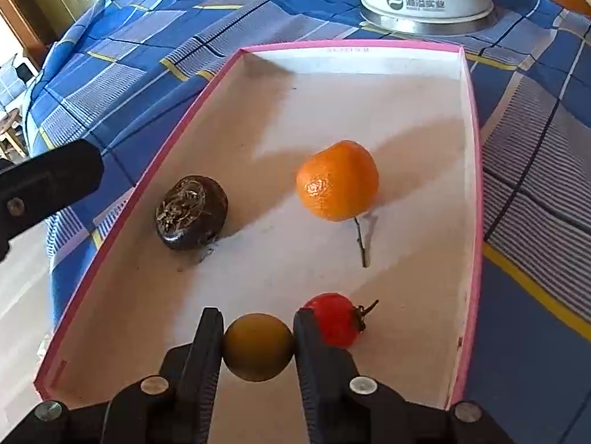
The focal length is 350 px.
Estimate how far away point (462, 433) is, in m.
0.056
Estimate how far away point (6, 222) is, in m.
0.075
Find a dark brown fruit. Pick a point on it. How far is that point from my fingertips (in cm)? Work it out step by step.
Where the fingertips would meet: at (260, 321), depth ≈ 12.9 cm
Dark brown fruit: at (193, 208), depth ≈ 18.9 cm
Forward = object depth − fingertip depth = 18.9 − 12.9 = 6.0 cm
Right of the fingertips ≈ -3.6 cm
Down from the fingertips ≈ -4.5 cm
Straight-line distance = √(forward² + right² + down²) = √(6.0² + (-3.6)² + (-4.5)²) = 8.3 cm
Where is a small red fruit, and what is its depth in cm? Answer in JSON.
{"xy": [339, 319], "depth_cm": 13.1}
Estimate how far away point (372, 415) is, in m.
0.064
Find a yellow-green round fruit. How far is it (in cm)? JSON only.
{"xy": [256, 340], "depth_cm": 10.0}
